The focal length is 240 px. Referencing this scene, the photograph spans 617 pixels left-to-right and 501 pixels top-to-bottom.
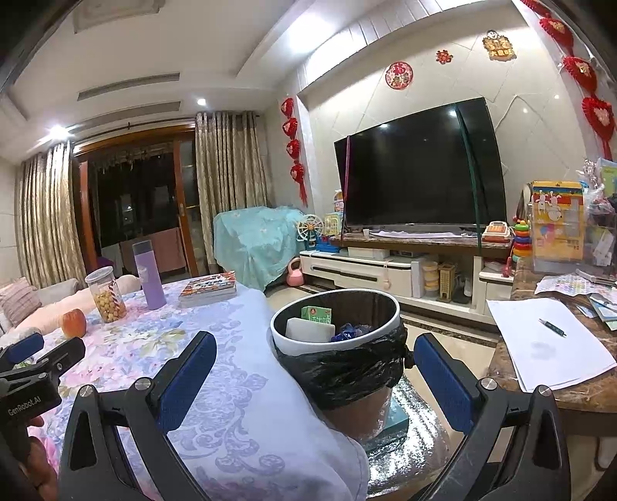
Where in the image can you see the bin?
(336,339)

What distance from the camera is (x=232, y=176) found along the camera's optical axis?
2.744 m

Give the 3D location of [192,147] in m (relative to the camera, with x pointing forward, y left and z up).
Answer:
(2.596, 1.627, 1.575)

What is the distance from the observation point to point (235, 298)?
596 millimetres

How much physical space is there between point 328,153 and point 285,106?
0.807 meters

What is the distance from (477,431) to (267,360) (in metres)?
0.307

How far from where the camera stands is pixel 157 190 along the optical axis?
2.945 meters

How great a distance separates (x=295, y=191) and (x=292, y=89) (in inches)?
48.50

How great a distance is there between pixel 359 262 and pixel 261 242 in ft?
3.167

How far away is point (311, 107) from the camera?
6.875 ft

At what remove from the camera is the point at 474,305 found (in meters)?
1.033

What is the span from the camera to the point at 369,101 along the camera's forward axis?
5.090 feet

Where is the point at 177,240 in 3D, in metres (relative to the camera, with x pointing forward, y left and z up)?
(3.439, 2.249, 0.399)

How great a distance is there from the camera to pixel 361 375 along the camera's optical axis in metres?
0.269

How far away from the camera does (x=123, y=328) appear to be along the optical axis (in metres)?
0.442

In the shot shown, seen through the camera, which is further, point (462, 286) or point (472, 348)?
point (462, 286)

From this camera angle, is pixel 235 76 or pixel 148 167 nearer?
pixel 235 76

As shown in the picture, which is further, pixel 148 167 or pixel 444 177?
pixel 148 167

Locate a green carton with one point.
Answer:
(317, 317)
